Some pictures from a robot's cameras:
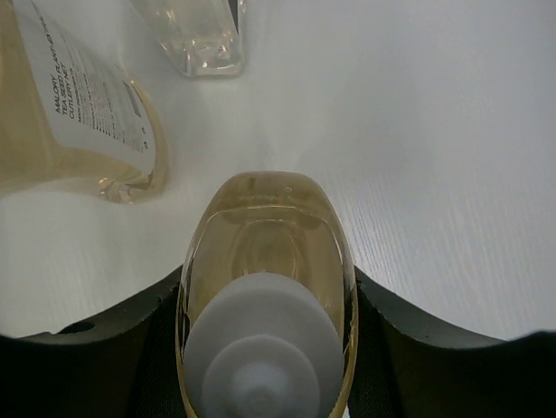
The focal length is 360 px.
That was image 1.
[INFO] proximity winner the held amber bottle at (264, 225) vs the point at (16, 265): The held amber bottle at (264, 225)
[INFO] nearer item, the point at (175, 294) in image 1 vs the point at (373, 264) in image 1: The point at (175, 294) in image 1
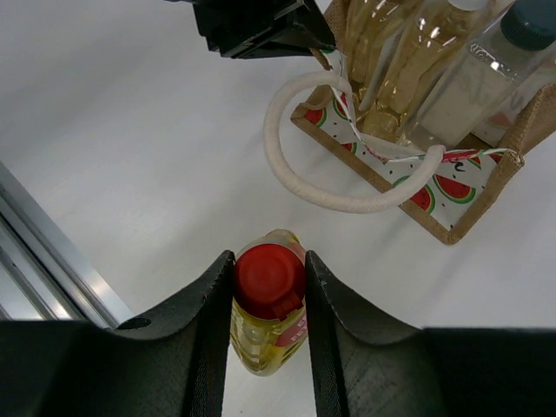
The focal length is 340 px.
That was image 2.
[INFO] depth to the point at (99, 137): 38.5 centimetres
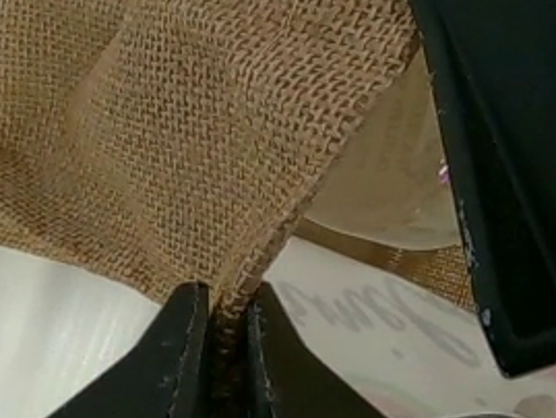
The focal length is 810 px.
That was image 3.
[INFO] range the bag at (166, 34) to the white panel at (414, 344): 13.9 centimetres
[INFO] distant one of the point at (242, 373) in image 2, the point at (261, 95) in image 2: The point at (261, 95) in image 2
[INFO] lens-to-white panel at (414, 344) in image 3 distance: 25.5 centimetres
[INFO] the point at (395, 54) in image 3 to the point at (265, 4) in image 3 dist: 2.9 centimetres
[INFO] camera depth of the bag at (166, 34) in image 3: 15.8 centimetres
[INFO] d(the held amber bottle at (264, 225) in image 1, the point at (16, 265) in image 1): 23.7 centimetres
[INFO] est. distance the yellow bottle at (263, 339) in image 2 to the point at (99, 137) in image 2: 34.2 centimetres
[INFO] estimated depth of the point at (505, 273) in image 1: 24.1 centimetres
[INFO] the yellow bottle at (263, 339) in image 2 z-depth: 14.3 centimetres
